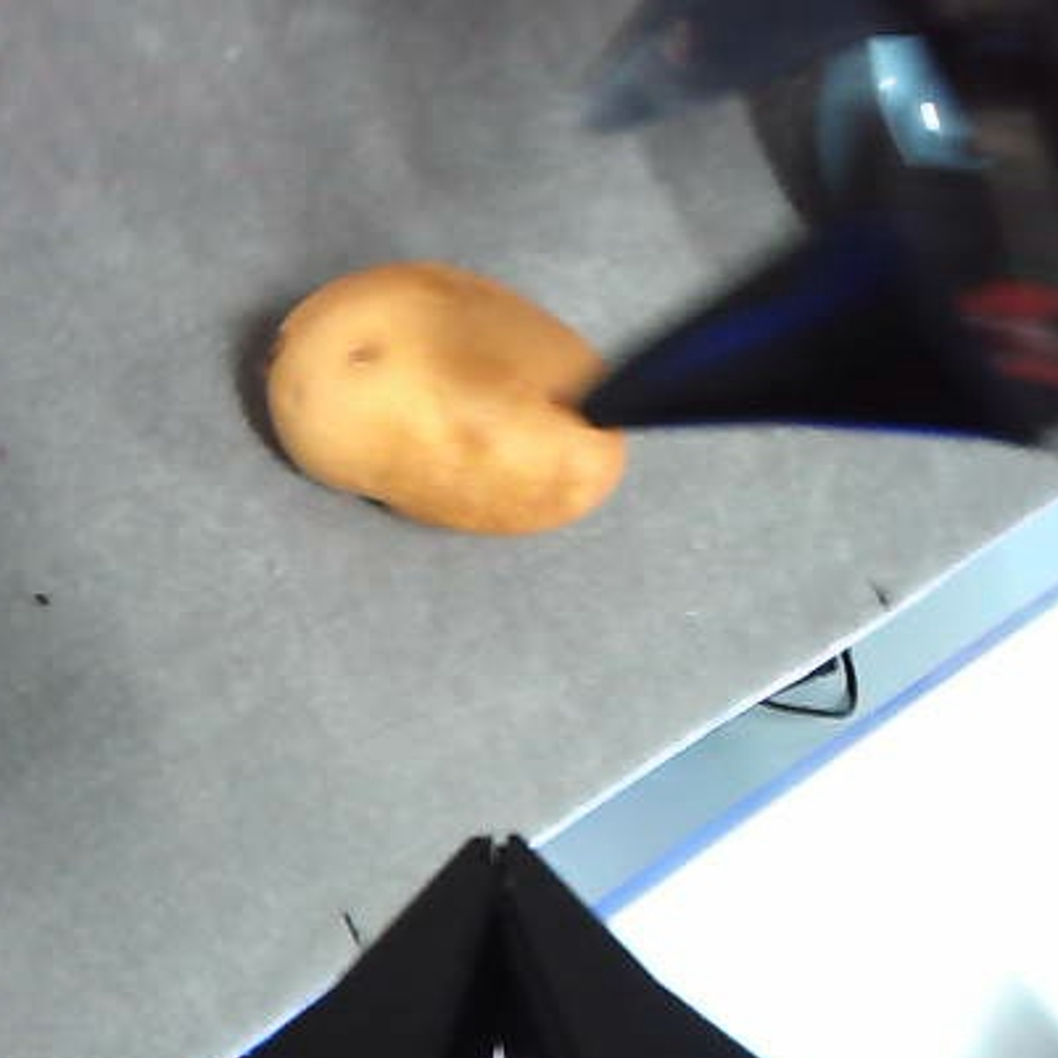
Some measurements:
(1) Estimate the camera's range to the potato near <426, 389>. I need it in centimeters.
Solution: Estimated at 28.0 cm.
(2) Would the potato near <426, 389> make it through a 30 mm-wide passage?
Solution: no
